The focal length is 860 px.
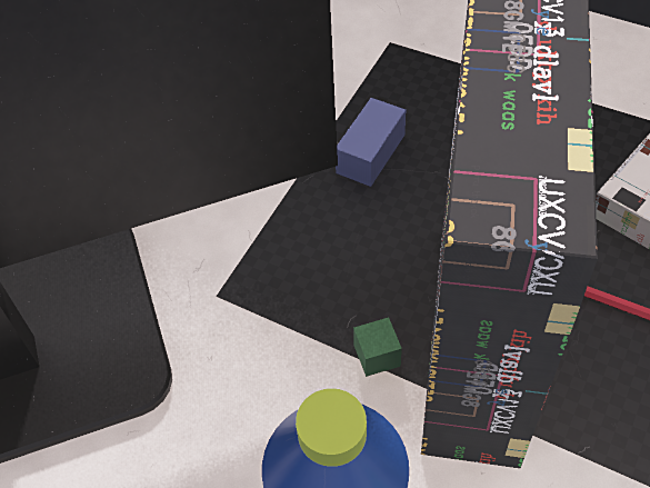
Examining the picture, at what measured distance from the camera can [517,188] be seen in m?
0.37

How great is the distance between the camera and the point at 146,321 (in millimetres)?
589

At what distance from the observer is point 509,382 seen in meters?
0.44

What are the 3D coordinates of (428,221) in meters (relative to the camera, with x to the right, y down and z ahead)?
(0.077, -0.017, 0.640)

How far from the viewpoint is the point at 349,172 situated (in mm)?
661

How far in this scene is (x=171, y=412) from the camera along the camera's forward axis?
559 millimetres

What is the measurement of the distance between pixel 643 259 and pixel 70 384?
1.323 feet

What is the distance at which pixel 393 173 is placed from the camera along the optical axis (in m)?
0.67

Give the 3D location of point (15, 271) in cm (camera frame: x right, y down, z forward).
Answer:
(-22.4, 2.0, 61.8)

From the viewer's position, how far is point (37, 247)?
0.52 m

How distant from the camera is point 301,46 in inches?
18.48

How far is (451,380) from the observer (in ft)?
1.48

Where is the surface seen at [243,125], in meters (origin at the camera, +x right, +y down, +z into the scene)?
(-0.048, -0.070, 0.501)
